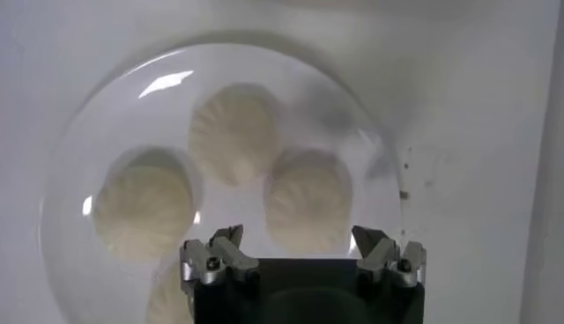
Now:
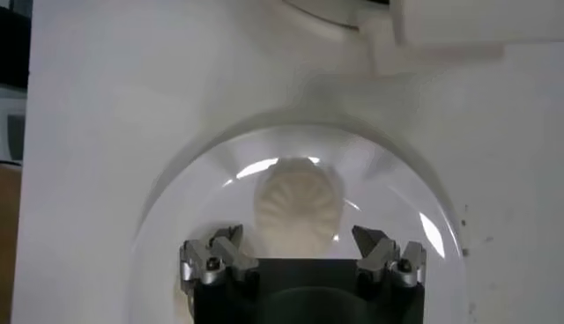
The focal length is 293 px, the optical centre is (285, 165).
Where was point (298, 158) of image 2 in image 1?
[240, 83]
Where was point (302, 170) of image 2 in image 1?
[244, 97]
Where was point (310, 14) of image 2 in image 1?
out of view
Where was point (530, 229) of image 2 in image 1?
[469, 175]
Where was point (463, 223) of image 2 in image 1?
[406, 166]
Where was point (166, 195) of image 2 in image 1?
[93, 109]
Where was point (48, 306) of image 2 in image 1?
out of view
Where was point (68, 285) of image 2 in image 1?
out of view
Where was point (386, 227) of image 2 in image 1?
[328, 163]
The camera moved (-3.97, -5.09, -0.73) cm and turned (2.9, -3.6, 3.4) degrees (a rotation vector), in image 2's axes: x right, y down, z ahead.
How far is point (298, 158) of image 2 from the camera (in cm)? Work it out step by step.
Match in image 1: (240, 83)
Lens distortion: small
With the camera's turn undone = (240, 83) rotated by (-2.9, 3.6, -3.4) degrees = (255, 102)
Disparity in y = 102 - 158 = -56 px
Pixels from centre = 102 - 165 = -63 px
Depth = (focal length * move down - pixels from centre * move ahead) / disparity = (293 * (-5.09) - (-63) * (-0.73)) / (-56) = (-1491.37 - 45.99) / (-56) = -1537.36 / (-56) = 27.5 cm
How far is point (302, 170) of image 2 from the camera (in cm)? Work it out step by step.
Match in image 1: (244, 97)
Lens distortion: small
With the camera's turn undone = (244, 97) rotated by (-2.9, 3.6, -3.4) degrees = (259, 115)
Disparity in y = 115 - 170 = -55 px
Pixels from centre = 115 - 165 = -50 px
Depth = (focal length * move down - pixels from centre * move ahead) / disparity = (293 * (-5.09) - (-50) * (-0.73)) / (-55) = (-1491.37 - 36.5) / (-55) = -1527.87 / (-55) = 27.8 cm
